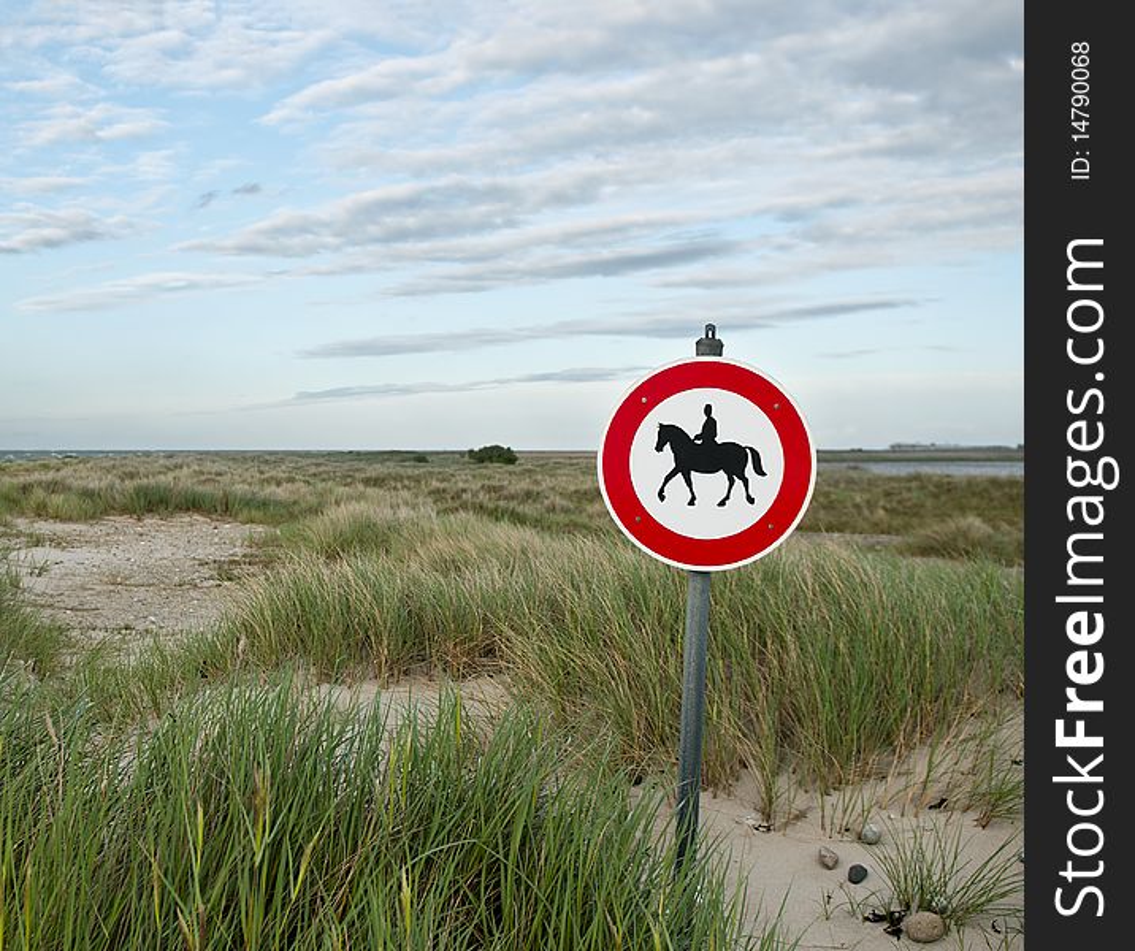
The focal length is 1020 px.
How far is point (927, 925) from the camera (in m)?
3.31
